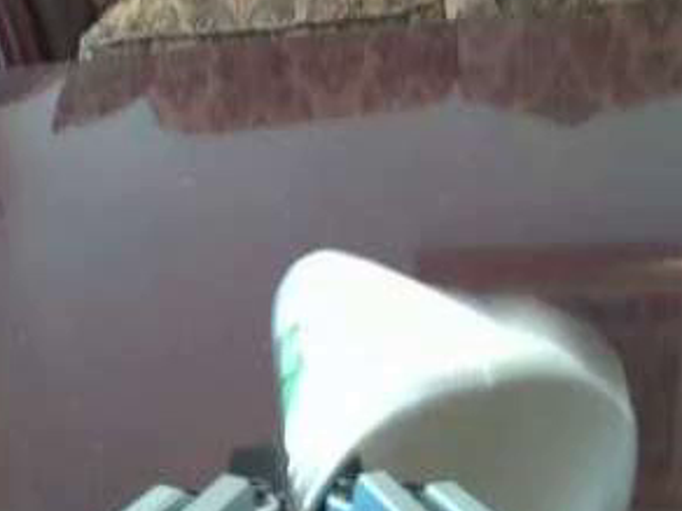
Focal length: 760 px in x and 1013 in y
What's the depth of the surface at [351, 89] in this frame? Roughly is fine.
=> 0.55 meters
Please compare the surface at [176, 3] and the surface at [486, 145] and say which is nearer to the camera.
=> The surface at [486, 145]
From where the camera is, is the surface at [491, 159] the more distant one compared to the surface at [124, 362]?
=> Yes
